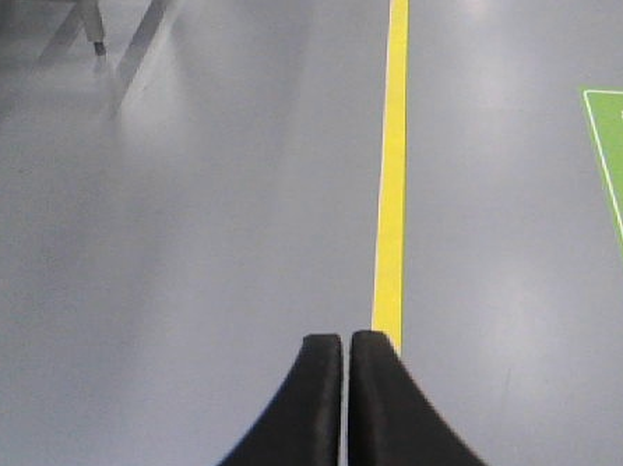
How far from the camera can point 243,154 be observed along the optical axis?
1638mm

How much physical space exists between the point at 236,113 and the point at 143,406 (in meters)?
0.81

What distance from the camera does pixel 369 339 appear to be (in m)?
0.14

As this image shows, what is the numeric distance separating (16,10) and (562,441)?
74.26 inches

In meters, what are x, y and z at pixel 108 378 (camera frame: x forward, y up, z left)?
(1.233, -0.253, 0.352)

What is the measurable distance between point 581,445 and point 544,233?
1.566ft

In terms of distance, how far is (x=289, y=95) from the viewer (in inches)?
70.69

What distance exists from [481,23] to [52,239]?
1.35 metres

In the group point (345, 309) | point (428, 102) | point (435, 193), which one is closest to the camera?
point (345, 309)

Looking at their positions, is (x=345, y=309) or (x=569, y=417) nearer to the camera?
(x=569, y=417)

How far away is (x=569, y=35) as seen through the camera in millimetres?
1993

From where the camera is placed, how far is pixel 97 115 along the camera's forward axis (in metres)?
1.74

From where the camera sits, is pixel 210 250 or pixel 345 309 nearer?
pixel 345 309

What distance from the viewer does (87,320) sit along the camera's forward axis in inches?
51.94

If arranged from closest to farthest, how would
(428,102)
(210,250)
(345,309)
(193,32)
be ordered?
(345,309), (210,250), (428,102), (193,32)

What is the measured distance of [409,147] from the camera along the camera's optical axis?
64.99 inches

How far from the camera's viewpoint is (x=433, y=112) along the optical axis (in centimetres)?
174.3

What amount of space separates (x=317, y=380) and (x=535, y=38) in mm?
2070

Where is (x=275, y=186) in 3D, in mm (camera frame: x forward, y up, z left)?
(1560, 106, 80)

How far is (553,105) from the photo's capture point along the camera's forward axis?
1.76 meters

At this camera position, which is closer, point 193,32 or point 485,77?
point 485,77

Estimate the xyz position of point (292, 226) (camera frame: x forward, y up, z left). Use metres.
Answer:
(1.477, 0.014, 0.040)

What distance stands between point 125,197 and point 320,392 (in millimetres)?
1492
